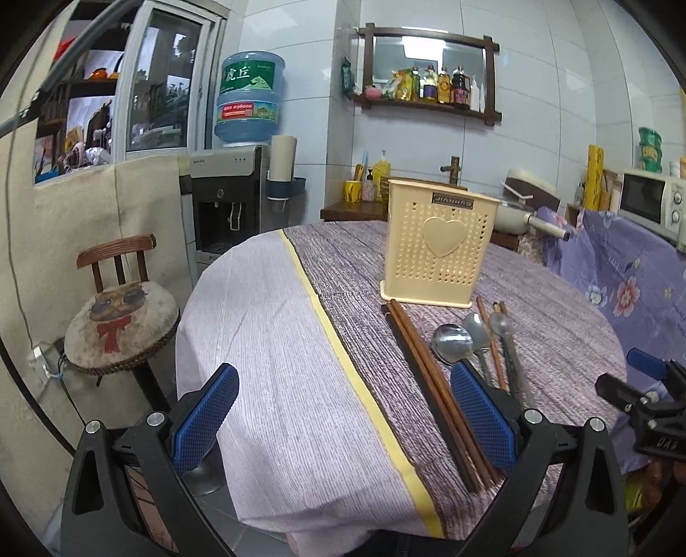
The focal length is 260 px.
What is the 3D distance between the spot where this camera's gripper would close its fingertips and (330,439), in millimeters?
74

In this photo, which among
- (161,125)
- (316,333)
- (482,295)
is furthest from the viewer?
(161,125)

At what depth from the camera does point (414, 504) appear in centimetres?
11.2

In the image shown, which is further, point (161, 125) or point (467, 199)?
point (161, 125)

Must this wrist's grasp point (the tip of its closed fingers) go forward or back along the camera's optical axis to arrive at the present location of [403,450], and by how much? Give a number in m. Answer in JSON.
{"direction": "forward", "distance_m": 0.020}

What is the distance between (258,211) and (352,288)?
0.63 metres

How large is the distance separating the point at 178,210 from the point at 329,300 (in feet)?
2.79

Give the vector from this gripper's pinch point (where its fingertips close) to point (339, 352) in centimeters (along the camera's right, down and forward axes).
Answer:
(-0.4, 2.7, 11.3)

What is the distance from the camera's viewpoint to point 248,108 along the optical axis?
2.370ft

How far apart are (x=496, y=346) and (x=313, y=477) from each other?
22.7cm

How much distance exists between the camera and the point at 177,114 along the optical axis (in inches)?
28.82

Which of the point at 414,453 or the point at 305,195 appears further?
the point at 305,195

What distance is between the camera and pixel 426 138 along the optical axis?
114.4 centimetres

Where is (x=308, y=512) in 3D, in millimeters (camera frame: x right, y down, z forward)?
(-21, 134, 113)

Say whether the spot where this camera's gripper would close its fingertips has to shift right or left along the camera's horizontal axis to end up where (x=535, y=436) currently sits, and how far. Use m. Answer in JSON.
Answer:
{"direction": "right", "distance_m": 0.055}

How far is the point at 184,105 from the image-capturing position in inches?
29.03

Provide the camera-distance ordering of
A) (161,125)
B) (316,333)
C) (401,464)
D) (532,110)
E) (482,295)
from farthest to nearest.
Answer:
1. (532,110)
2. (161,125)
3. (482,295)
4. (316,333)
5. (401,464)

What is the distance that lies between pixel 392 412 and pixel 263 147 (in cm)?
87.3

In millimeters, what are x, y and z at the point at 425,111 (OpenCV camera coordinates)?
(420, -905, 1083)

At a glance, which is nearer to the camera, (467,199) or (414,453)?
(414,453)

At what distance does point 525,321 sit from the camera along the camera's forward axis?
1.008ft

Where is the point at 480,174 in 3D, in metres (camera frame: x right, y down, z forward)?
(0.707, -0.588, 1.137)

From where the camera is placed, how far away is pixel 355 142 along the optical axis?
4.100 feet

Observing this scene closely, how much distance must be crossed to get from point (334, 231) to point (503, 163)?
107.8 cm

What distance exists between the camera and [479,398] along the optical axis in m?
0.08

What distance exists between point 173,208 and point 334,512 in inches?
40.87

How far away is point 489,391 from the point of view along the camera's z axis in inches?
3.11
